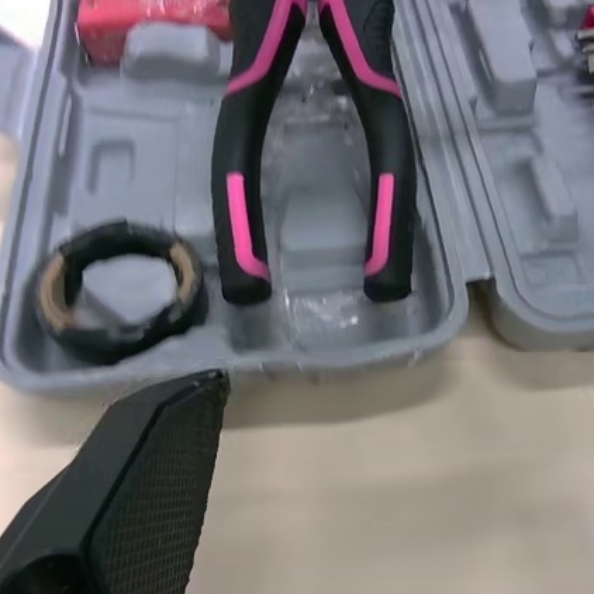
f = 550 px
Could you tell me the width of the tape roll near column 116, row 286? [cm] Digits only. 4.2
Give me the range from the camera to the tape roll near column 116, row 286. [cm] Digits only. 15.3
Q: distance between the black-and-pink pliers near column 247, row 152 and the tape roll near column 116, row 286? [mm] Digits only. 53
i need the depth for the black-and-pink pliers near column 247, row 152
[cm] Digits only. 13.8
